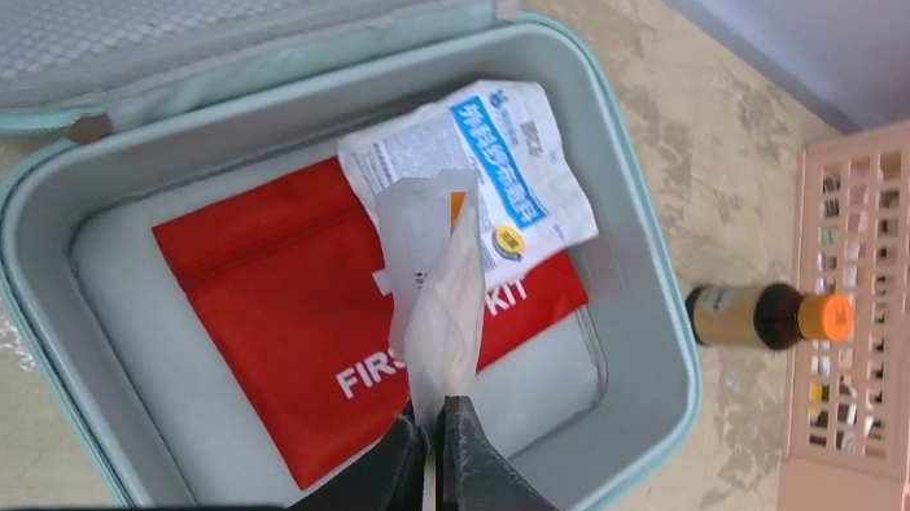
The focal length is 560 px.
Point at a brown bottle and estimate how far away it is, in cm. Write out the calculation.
Pixel: (764, 317)
Endpoints: (769, 285), (769, 349)
Size in the image = 349 - 285 = 64 px
True size ≈ 4.0 cm
Depth = focal length · true size / size in the image = 560 · 4.0 / 64 = 35.0 cm
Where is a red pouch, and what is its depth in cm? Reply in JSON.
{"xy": [271, 254], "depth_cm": 25.3}
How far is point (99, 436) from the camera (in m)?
0.178
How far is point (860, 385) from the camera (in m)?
0.404
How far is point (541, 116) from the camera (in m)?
0.284
